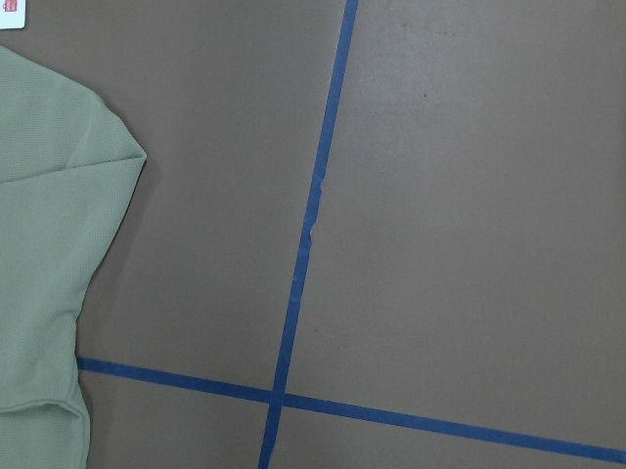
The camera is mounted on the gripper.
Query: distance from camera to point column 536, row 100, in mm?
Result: 381 mm.
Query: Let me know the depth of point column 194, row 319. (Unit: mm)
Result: 360 mm.
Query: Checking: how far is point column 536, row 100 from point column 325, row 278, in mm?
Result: 233 mm.
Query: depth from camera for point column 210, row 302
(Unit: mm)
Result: 362 mm.
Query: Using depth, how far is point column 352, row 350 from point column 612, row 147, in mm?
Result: 275 mm.
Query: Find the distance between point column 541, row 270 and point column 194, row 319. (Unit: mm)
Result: 282 mm.
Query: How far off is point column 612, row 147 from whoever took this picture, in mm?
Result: 377 mm.
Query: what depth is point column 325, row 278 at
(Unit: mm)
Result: 364 mm.
